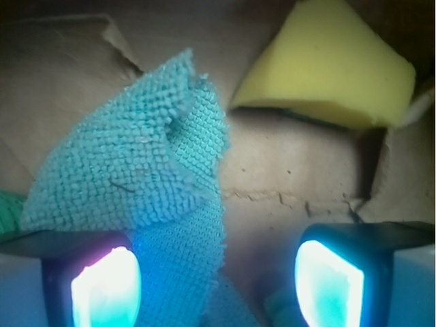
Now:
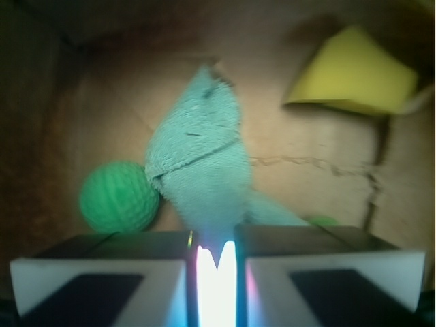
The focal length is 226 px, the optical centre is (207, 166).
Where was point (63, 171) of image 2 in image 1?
out of view
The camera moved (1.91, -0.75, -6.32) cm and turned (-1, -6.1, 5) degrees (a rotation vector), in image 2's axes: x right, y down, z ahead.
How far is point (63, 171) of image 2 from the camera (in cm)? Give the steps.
Match in image 1: out of view, so can't triangulate
Depth: about 14.3 cm
